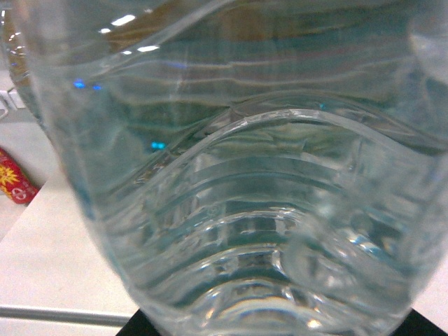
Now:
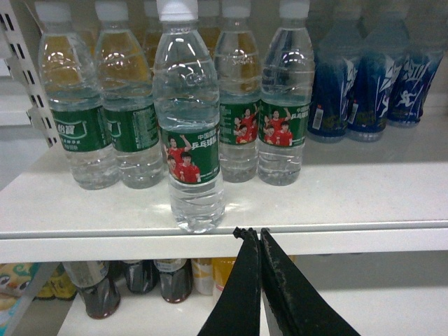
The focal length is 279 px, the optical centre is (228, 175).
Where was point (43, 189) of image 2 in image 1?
[64, 220]
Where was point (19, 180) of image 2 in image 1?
[38, 201]
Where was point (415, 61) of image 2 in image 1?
out of view
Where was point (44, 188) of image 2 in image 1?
[65, 219]
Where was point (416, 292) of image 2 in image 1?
out of view
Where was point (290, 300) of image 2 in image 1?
on the gripper
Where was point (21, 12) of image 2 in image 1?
out of view
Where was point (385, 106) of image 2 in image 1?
out of view
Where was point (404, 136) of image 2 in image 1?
out of view
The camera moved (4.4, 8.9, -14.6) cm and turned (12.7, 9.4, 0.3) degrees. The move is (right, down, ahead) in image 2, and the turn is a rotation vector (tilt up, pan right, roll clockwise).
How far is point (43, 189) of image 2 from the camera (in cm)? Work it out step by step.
Match in image 1: (64, 220)
Lens distortion: small
Without the rotation = (64, 220) rotated by (-12.7, -9.4, -0.3) degrees = (-20, 299)
Shift in y = 299 - 189 = 110 px
Pixels from centre = 299 - 175 = 124 px
Depth = (focal length * move down - pixels from centre * move ahead) / shift = (279 * 8.9 - 124 * (-14.6)) / 110 = (2483.1 - (-1810.4)) / 110 = 4293.5 / 110 = 39.0 cm
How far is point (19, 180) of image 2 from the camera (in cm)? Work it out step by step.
Match in image 1: (38, 201)
Lens distortion: small
Without the rotation = (38, 201) rotated by (-12.7, -9.4, -0.3) degrees = (-51, 276)
Shift in y = 276 - 180 = 96 px
Pixels from centre = 276 - 175 = 101 px
Depth = (focal length * move down - pixels from centre * move ahead) / shift = (279 * 8.9 - 101 * (-14.6)) / 96 = (2483.1 - (-1474.6)) / 96 = 3957.7 / 96 = 41.2 cm
